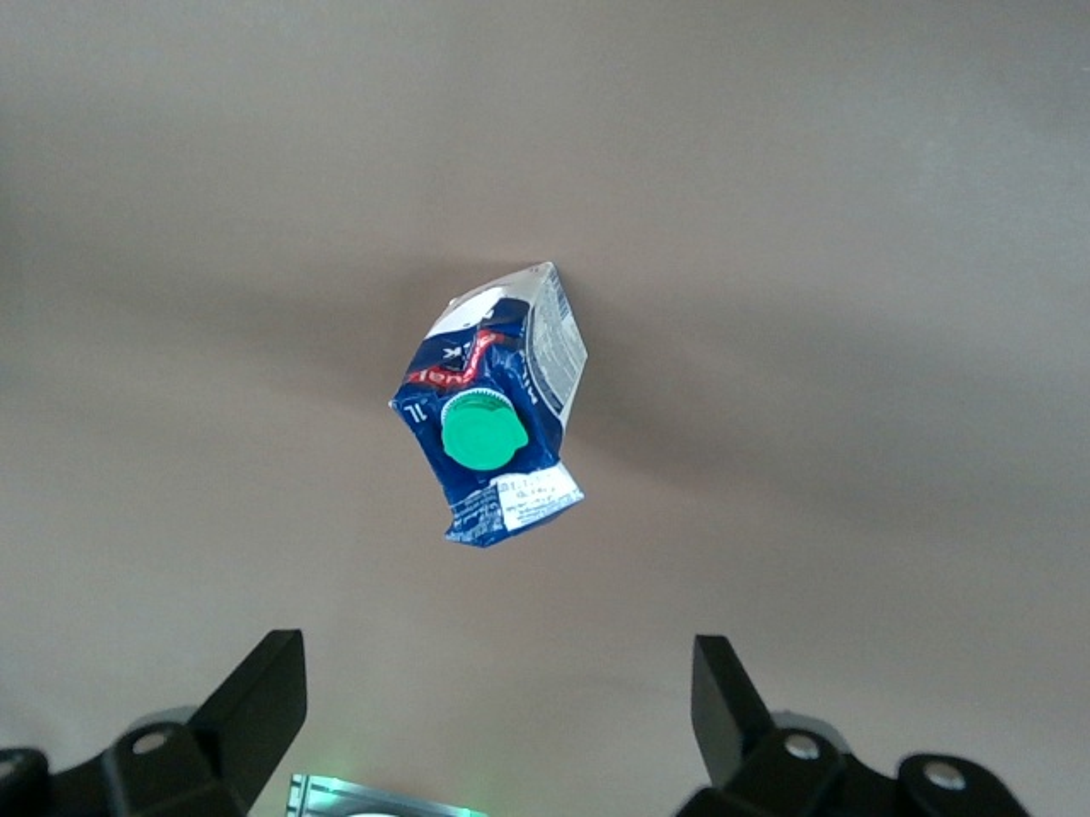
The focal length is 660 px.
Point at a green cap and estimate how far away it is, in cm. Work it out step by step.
Location: (482, 426)
Edges: (460, 393), (499, 466)
Size in pixels = √((499 - 460)² + (466 - 393)²) = 83 px
Actual size ≈ 3.4 cm
Distance from the camera = focal length · actual size / size in pixels = 660 · 3.4 / 83 = 27.0 cm
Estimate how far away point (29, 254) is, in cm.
43.9
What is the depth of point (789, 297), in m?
0.429
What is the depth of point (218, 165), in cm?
41.1
